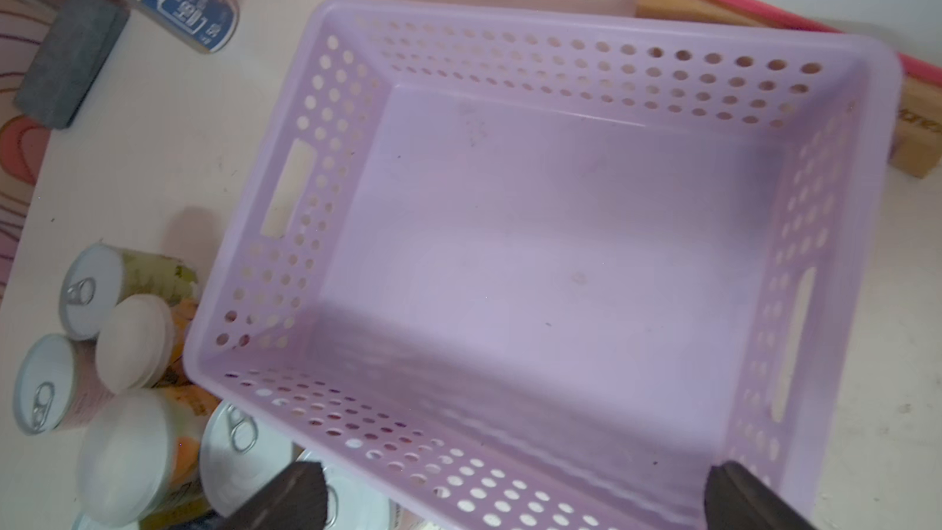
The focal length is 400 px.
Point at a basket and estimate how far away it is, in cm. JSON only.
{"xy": [531, 295], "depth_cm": 28.4}
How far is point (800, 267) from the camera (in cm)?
19.9
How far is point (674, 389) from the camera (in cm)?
24.7
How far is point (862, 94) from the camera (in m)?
0.174
